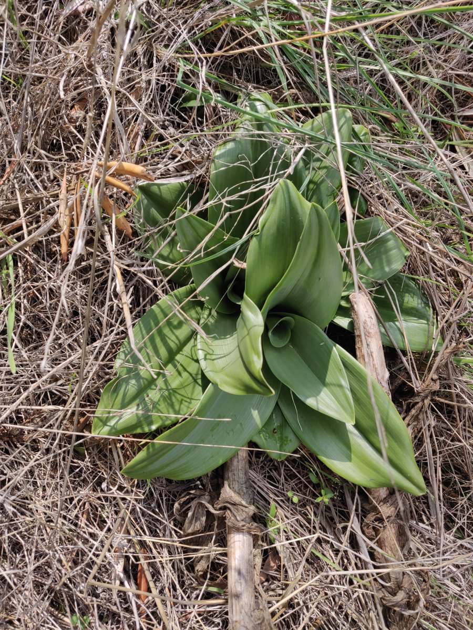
**Question:** i need the depth for the broad green leaf located at (204, 437)
A: 799 mm
B: 555 mm
**Answer:** B

**Question:** Can you estimate how wide the broad green leaf located at (204, 437) actually is?
A: 78 mm
B: 20 mm
C: 50 mm
D: 32 mm
**Answer:** C

